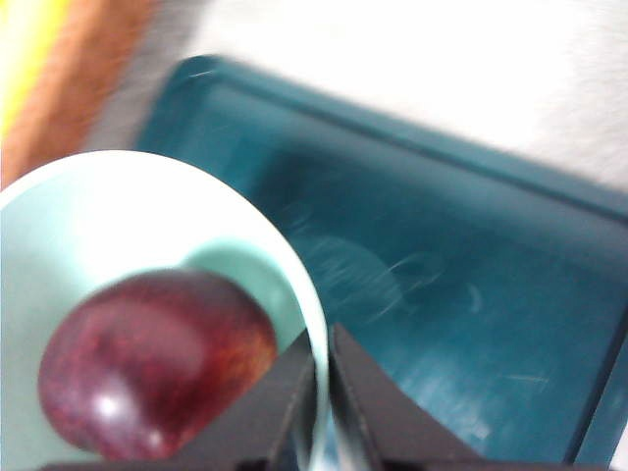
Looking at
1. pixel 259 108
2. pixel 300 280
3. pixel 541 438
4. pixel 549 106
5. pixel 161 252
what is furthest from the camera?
pixel 259 108

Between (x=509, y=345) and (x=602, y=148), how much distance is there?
0.096 m

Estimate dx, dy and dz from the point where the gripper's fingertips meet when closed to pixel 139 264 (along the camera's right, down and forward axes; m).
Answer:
(-0.067, -0.019, 0.038)

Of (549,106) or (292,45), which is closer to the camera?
(549,106)

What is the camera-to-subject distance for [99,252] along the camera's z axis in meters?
0.153

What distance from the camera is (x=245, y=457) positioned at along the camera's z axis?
2.64 inches

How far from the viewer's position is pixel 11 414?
137mm

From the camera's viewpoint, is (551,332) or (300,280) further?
(551,332)

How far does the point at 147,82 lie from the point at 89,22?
50 mm

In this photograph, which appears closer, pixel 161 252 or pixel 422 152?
pixel 161 252

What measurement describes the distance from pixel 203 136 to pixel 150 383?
0.161 meters

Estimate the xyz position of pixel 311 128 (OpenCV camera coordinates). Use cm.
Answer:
(-0.5, -5.4, 22.6)

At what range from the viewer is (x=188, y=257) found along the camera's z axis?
0.530 ft

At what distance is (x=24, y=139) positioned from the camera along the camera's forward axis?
20.4 centimetres

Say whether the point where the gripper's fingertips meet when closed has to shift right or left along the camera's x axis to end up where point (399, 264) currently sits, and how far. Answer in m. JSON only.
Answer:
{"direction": "right", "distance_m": 0.036}

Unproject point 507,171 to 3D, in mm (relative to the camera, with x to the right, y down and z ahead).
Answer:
(83, -28, 199)

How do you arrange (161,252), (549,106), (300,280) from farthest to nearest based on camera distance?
(549,106) → (161,252) → (300,280)

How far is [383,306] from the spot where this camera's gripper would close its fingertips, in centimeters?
8.7

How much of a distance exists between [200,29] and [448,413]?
23.9cm

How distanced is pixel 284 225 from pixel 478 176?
0.314ft

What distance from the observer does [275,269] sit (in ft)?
0.481

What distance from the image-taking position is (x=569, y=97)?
0.202 metres

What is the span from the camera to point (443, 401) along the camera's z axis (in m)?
0.194

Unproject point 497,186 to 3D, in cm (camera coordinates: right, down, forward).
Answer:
(7.9, -2.1, 20.1)

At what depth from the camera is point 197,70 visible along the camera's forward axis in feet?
0.799

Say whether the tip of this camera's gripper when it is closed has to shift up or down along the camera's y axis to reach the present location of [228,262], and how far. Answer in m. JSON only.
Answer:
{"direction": "up", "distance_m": 0.020}

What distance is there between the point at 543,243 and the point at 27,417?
204 millimetres
